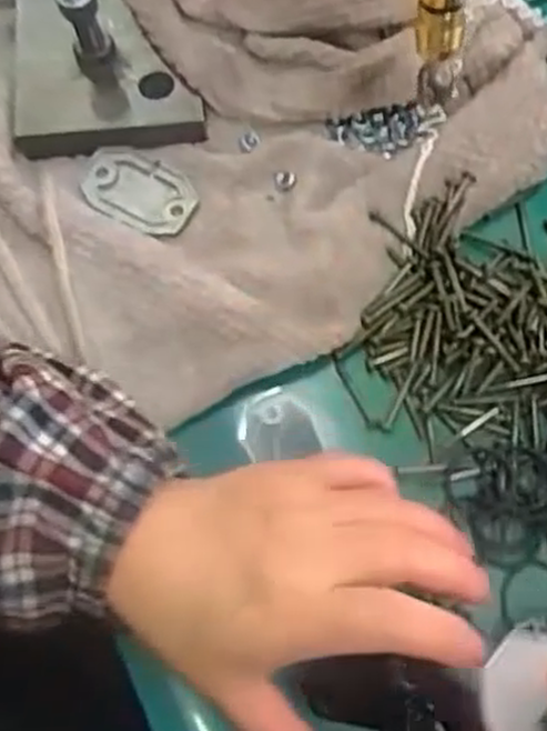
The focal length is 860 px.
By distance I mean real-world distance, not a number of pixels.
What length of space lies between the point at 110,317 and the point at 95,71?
0.434ft

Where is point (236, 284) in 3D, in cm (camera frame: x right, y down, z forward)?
(-1.7, -3.8, 40.6)

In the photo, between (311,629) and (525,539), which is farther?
(525,539)

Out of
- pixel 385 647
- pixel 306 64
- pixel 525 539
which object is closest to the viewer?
pixel 385 647

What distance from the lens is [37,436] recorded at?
32.7 cm

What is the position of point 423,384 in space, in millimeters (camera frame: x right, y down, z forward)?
(71, 9, 403)

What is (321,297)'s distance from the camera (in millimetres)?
398

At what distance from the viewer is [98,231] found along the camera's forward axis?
0.413 m

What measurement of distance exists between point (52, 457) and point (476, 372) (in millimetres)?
193

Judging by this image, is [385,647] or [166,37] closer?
[385,647]

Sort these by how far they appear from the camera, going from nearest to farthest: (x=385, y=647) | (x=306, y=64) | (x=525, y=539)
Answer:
1. (x=385, y=647)
2. (x=525, y=539)
3. (x=306, y=64)

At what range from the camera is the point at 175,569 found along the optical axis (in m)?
0.320

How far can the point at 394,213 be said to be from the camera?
406 millimetres

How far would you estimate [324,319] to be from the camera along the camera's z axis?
397mm

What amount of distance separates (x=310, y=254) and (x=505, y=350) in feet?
0.331

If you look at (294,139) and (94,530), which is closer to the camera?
(94,530)

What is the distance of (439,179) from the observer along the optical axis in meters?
0.407

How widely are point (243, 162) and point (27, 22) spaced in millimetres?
144

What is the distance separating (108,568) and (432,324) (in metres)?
0.182

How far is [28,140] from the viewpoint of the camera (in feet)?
1.419

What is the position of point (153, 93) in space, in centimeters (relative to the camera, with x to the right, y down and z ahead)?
(-6.1, -13.8, 43.2)

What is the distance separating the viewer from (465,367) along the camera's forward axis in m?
0.398

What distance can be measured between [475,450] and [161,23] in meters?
0.263
